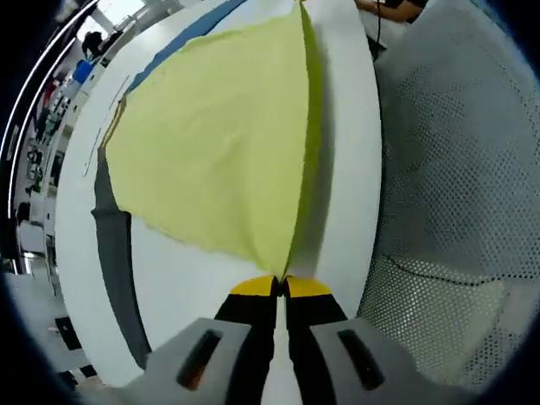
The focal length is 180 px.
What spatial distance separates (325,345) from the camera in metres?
0.046

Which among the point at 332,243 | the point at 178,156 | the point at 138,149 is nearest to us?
the point at 332,243

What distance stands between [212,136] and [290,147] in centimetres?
8.4

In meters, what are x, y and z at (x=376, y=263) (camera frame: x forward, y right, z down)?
(0.128, 0.087, 0.052)

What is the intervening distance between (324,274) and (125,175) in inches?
10.96

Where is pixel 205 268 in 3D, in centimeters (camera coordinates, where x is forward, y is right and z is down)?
(16.0, -6.2, 6.3)

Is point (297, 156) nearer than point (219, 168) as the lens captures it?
Yes

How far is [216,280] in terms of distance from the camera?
156mm

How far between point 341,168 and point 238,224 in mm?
98

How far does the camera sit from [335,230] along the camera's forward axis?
13.7 cm

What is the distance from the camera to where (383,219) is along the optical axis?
130 millimetres

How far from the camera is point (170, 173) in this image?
18.0cm

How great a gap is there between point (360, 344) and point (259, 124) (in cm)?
17.5

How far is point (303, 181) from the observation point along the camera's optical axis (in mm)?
142

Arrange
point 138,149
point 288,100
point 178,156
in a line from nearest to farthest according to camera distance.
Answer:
point 288,100 → point 178,156 → point 138,149

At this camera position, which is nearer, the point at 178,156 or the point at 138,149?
the point at 178,156

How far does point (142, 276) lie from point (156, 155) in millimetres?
157

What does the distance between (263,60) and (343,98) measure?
11.1cm

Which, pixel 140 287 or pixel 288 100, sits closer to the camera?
pixel 288 100

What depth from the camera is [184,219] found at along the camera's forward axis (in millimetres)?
169

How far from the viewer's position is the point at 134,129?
213 millimetres

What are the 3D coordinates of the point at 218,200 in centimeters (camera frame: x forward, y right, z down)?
(16.2, -4.6, -0.2)

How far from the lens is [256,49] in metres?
0.180
